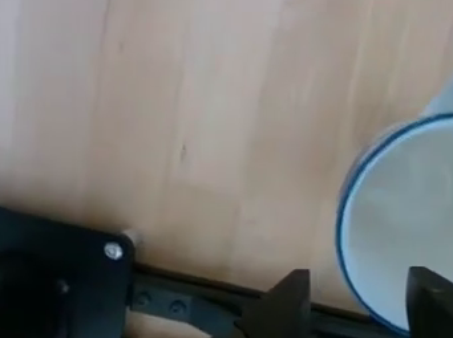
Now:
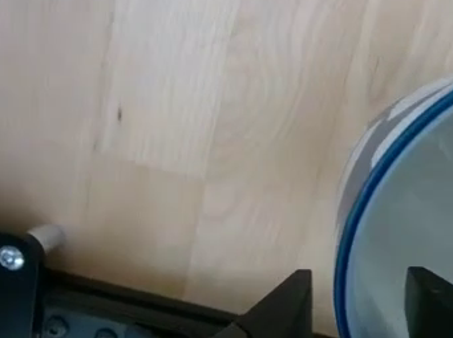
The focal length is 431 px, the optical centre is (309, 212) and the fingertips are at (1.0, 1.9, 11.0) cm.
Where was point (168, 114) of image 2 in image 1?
[217, 150]
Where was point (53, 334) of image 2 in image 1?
[141, 305]
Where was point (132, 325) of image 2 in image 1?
[196, 297]
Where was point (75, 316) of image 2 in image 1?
[156, 291]
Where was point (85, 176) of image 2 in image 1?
[160, 194]
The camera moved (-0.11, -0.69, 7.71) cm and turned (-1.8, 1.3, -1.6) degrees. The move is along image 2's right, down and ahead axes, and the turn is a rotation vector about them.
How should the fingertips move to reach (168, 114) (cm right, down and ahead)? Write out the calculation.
Same point in image 1: (217, 150)
Lens distortion: small
Corrected for the turn = (217, 150) rotated by (1.8, -1.3, 1.6) degrees = (208, 133)
Parallax in x = 208 - 168 = 40 px
Pixels from centre = 208 - 309 = -101 px
Depth = (focal length × move right - pixels from centre × move ahead) / parallax = (431 × (-0.11) - (-101) × 7.71) / 40 = (-47.41 - (-778.71)) / 40 = 731.3 / 40 = 18.3 cm
Right of the camera = (x - centre x) × depth / focal length = (168 - 309) × 18.3 / 431 = -6.0 cm
Down from the camera = (y - centre y) × depth / focal length = (114 - 212) × 18.3 / 431 = -4.2 cm
From the fingertips = (right, down, depth) - fingertips = (-6.0, -4.2, 18.3) - (1.0, 1.9, 11.0) = (-7.0, -6.1, 7.3) cm
Would the fingertips close on that exact spot? no
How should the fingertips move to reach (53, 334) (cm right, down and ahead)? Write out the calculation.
Same point in image 1: (141, 305)
Lens distortion: small
Corrected for the turn = (141, 305) rotated by (1.8, -1.3, 1.6) degrees = (128, 287)
Parallax in x = 128 - 53 = 75 px
Pixels from centre = 128 - 309 = -181 px
Depth = (focal length × move right - pixels from centre × move ahead) / parallax = (431 × (-0.11) - (-181) × 7.71) / 75 = (-47.41 - (-1395.51)) / 75 = 1348.1 / 75 = 18.0 cm
Right of the camera ≈ -10.8 cm
Down from the camera ≈ 5.2 cm
From the fingertips = (right, down, depth) - fingertips = (-10.8, 5.2, 18.0) - (1.0, 1.9, 11.0) = (-11.8, 3.3, 7.0) cm
Would the fingertips close on that exact spot? no
